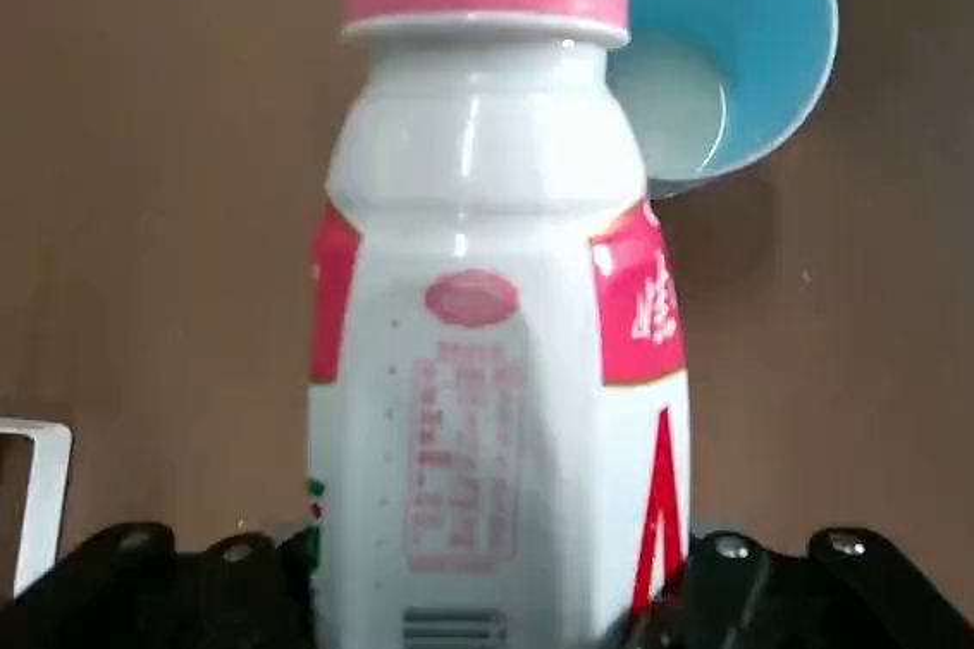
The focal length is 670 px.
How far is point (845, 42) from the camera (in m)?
0.24
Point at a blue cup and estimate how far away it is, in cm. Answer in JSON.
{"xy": [720, 74], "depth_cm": 22.6}
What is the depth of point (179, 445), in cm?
23.5
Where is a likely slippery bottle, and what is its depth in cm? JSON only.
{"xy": [499, 393], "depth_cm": 8.4}
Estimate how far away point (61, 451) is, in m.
0.23
